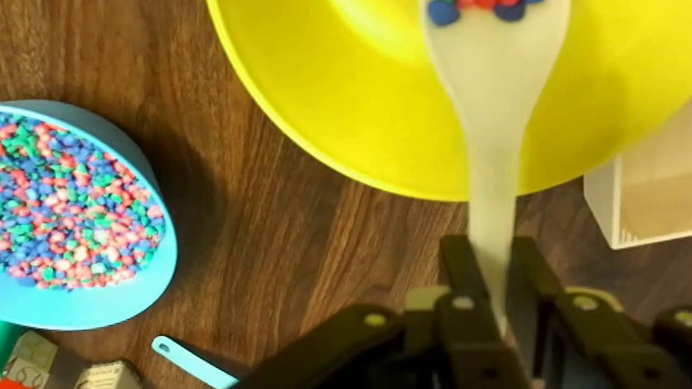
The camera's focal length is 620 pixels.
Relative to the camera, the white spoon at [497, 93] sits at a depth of 16 centimeters.
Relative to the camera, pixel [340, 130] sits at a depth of 23 centimeters.
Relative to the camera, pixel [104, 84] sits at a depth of 41 centimeters.
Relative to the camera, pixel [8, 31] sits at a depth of 39 centimeters.
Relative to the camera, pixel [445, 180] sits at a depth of 23 centimeters.
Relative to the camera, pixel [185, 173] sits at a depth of 45 centimeters.
